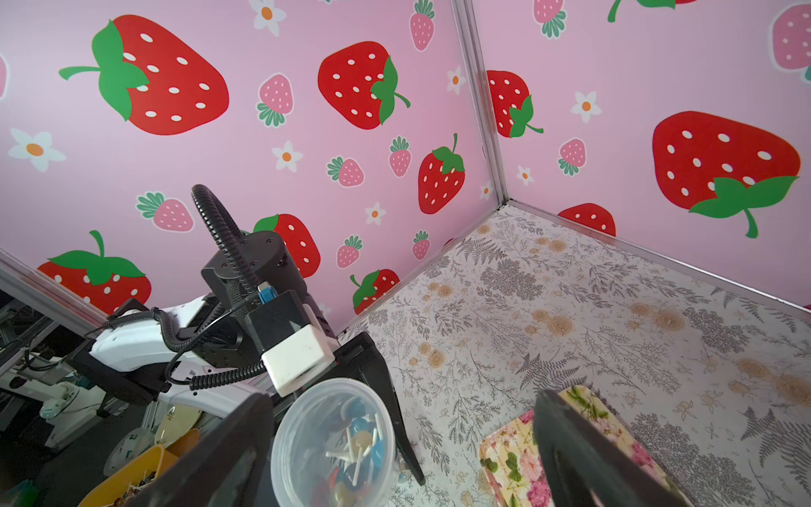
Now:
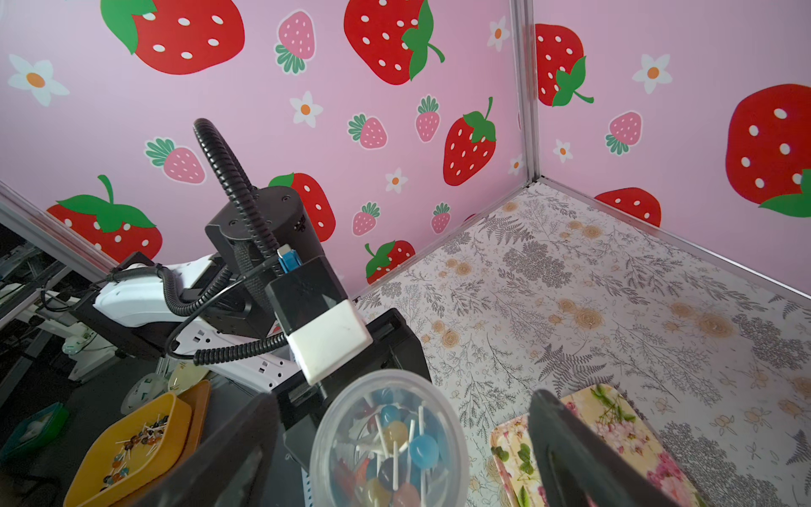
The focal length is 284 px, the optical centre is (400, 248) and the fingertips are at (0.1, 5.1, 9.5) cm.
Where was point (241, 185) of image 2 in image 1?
[227, 232]
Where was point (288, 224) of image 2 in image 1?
[271, 263]
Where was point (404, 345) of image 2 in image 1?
[371, 363]
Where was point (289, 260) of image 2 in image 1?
[266, 295]
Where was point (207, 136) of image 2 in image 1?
[201, 196]
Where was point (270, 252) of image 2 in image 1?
[252, 288]
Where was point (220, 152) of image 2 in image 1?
[210, 207]
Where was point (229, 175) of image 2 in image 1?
[217, 224]
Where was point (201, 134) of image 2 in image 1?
[196, 195]
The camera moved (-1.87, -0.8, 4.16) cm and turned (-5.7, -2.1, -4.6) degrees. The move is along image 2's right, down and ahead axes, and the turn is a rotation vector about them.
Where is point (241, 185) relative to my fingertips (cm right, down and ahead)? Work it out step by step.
In image 1: (227, 232)
Lens distortion: small
Corrected for the turn = (227, 232) rotated by (5.7, 2.1, 4.6) degrees = (242, 191)
Shift in y = 191 − 185 = 6 px, too small to triangulate
Depth ≈ 15.5 cm
Right of the camera ≈ -8.7 cm
Down from the camera ≈ -3.2 cm
From the fingertips = (right, down, depth) − fingertips = (-8.7, -3.2, 15.5) − (0.1, 5.1, 9.5) = (-8.8, -8.3, 6.0) cm
If I closed now, would that point be between the fingertips? no
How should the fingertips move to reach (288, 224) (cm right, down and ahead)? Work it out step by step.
In image 1: (271, 263)
Lens distortion: small
Corrected for the turn = (271, 263) rotated by (5.7, 2.1, 4.6) degrees = (284, 225)
Shift in x = 284 − 288 = -4 px, too small to triangulate
Depth ≈ 18.8 cm
Right of the camera = (x − centre x) × depth ÷ focal length = (288 − 400) × 18.8 ÷ 284 = -7.4 cm
Down from the camera = (y − centre y) × depth ÷ focal length = (224 − 248) × 18.8 ÷ 284 = -1.6 cm
From the fingertips = (right, down, depth) − fingertips = (-7.4, -1.6, 18.8) − (0.1, 5.1, 9.5) = (-7.5, -6.7, 9.3) cm
If I closed now, would that point be between the fingertips? no
